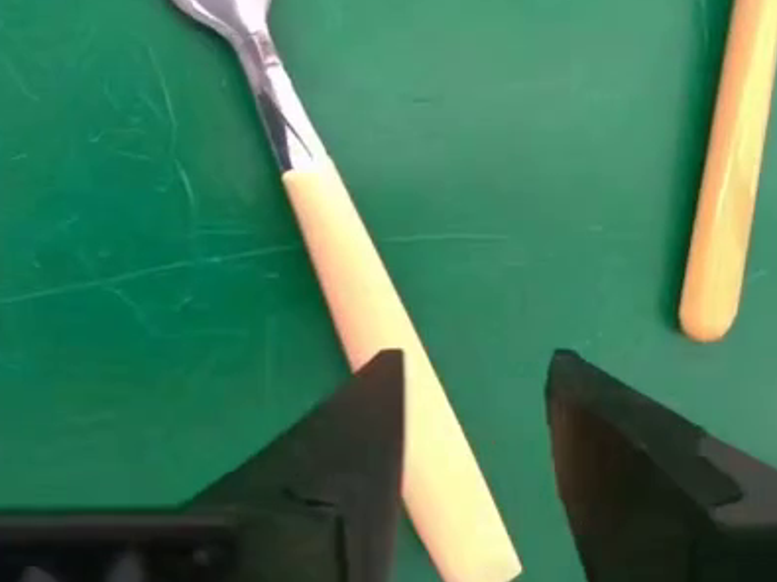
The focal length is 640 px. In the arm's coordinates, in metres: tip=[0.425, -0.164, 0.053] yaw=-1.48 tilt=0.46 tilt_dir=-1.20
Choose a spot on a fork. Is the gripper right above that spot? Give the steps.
Fork: at (357, 301)
Where the gripper would land: (397, 322)
Gap right in the image: about -0.015 m
Gap up in the image: about 0.011 m
Image right, in the arm's axes = (cos(yaw), sin(yaw)) = (cos(-1.48), sin(-1.48)) = (0.091, -0.996)
Image up, in the arm's axes = (-sin(yaw), cos(yaw)) = (0.996, 0.091)
Move = gap right * image right + gap up * image up = -0.015 * (0.091, -0.996) + 0.011 * (0.996, 0.091) = (0.010, 0.016) m
Goal = tip + move = (0.425, -0.164) + (0.010, 0.016) = (0.435, -0.148) m
Length of the move = sqrt(0.010^2 + 0.016^2) = 0.019 m
Lined up (within 0.02 m)? 0.019 < 0.02, so yes
